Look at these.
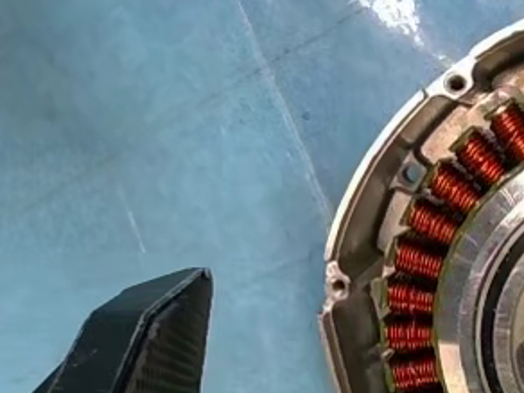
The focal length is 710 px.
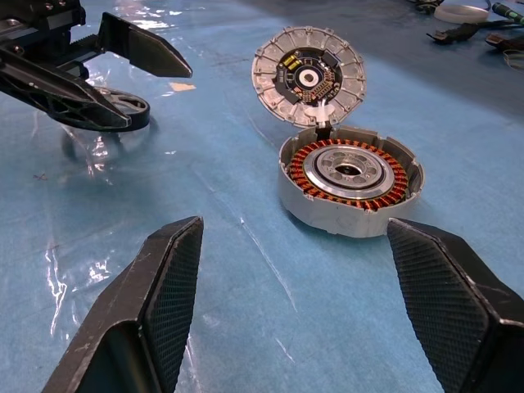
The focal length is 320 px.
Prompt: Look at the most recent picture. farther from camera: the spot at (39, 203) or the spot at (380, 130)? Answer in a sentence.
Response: The spot at (380, 130) lies farther out.

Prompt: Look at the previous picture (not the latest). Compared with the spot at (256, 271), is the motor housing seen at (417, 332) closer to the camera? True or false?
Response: true

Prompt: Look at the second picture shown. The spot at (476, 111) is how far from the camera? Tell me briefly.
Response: Roughly 13.8 inches.

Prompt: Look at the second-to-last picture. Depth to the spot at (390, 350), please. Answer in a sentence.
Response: It's roughly 4.7 inches from the lens.

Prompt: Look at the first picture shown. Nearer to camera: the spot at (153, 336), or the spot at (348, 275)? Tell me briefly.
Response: The spot at (153, 336), I think.

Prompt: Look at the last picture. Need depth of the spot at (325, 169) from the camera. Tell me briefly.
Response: Roughly 8.2 inches from the viewpoint.

